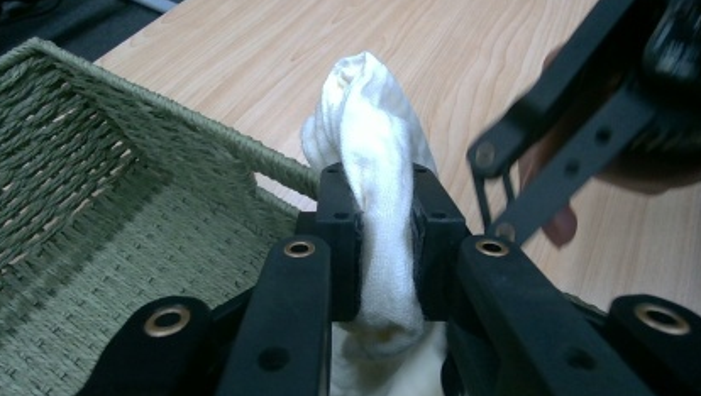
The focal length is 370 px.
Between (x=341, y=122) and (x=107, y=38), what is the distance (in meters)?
1.86

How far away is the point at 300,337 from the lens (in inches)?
2.13

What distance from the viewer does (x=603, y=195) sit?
28.4 centimetres

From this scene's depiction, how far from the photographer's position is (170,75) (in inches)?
14.53

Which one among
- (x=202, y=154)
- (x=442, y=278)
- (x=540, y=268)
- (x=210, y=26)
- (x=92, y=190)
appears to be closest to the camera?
(x=442, y=278)

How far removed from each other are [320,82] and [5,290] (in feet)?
0.96

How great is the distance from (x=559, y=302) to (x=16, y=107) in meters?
0.29

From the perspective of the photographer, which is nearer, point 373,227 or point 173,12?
point 373,227

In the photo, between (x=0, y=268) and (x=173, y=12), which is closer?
(x=0, y=268)

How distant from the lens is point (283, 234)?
0.769 ft

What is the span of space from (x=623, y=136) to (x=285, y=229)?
17.6cm

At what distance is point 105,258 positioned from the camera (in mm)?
259

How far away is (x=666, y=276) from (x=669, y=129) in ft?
0.69

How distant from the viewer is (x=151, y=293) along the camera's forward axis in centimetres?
24.5

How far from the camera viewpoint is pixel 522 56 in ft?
1.23

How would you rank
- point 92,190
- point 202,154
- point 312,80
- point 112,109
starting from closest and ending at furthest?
point 202,154 → point 112,109 → point 92,190 → point 312,80

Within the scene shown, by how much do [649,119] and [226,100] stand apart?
12.84 inches

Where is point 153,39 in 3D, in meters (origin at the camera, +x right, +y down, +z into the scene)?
(-0.218, -0.175, 0.402)

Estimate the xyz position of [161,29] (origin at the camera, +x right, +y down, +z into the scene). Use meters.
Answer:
(-0.214, -0.191, 0.412)

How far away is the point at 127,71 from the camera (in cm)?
37.3

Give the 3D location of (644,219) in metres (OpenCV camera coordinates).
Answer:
(0.218, 0.016, 0.272)

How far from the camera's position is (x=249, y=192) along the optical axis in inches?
8.25
